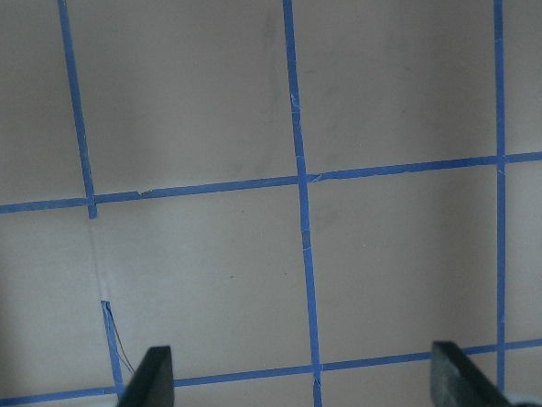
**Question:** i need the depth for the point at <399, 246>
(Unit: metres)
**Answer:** 0.52 meters

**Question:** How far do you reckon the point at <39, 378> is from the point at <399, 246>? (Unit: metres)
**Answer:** 0.47 meters

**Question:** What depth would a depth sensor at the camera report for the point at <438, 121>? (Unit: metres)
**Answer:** 0.50 meters

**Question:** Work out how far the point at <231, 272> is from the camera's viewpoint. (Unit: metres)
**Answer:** 0.51 meters

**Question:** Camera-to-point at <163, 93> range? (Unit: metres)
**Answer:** 0.48 meters

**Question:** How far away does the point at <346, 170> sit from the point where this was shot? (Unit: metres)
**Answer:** 0.50 meters

